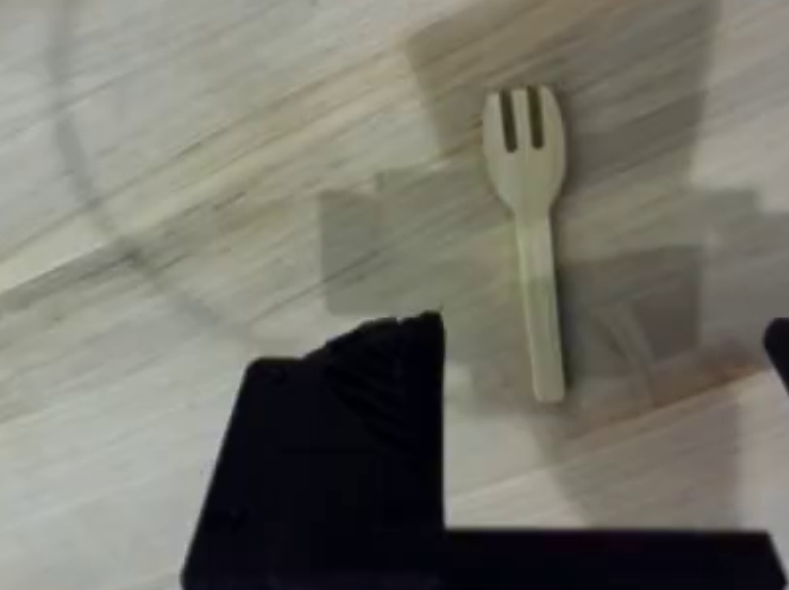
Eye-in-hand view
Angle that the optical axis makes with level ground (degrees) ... 66
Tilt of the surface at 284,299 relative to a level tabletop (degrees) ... 0
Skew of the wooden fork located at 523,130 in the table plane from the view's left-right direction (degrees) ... 85
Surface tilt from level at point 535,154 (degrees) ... 3
